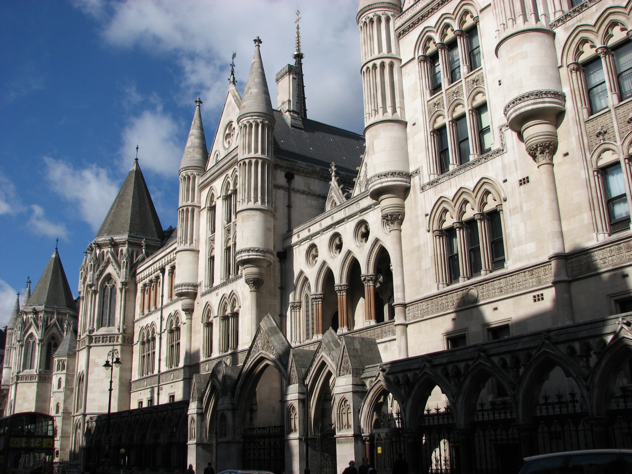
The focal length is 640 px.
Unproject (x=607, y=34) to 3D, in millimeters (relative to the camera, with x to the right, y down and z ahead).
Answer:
(8153, -5676, 17875)

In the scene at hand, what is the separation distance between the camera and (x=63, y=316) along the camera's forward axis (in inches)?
2714

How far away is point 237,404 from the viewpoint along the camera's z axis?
85.1ft

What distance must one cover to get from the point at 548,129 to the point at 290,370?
1200cm

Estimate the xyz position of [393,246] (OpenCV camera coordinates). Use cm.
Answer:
(288, 36, 2370)

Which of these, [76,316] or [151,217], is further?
[76,316]

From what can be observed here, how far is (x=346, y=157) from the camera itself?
40.3 metres

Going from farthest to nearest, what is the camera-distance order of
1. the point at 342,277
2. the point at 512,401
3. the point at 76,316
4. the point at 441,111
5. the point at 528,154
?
the point at 76,316, the point at 342,277, the point at 441,111, the point at 528,154, the point at 512,401

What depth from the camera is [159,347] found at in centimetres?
4369

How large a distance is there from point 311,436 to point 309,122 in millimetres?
25729

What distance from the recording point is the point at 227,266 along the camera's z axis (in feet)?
118

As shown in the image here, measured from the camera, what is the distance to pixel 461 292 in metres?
20.8

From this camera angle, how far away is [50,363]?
6719 cm

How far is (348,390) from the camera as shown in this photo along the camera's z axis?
18.9 metres

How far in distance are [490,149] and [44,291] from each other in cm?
6080

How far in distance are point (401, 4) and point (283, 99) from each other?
19.2 metres

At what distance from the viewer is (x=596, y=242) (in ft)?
55.2

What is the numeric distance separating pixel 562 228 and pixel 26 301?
2635 inches

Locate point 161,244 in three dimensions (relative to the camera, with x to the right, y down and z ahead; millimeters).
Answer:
(-12879, 621, 53375)

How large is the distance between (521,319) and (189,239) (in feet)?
83.6

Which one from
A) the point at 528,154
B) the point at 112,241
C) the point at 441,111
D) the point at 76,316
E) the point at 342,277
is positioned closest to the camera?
the point at 528,154

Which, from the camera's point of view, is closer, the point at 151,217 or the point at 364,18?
the point at 364,18
